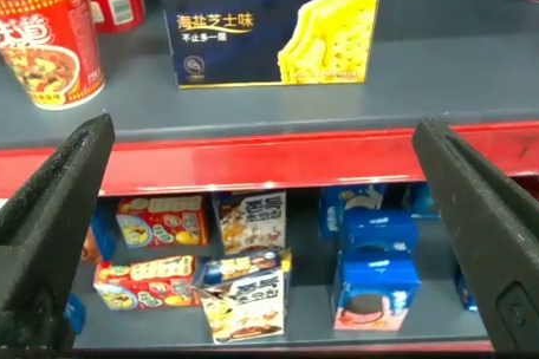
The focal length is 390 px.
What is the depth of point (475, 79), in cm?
32.3
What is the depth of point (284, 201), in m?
0.586
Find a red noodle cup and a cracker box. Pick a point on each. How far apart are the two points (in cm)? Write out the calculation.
Red noodle cup: at (32, 34), depth ≈ 27.6 cm
Cracker box: at (271, 14), depth ≈ 28.9 cm
Offset in the image plane ≈ 17.2 cm
Depth offset = 28.9 - 27.6 = 1.3 cm
Total distance = sqrt(offset in the image plane^2 + depth offset^2) = sqrt(17.2^2 + 1.3^2) = 17.2 cm
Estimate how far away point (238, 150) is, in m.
0.290
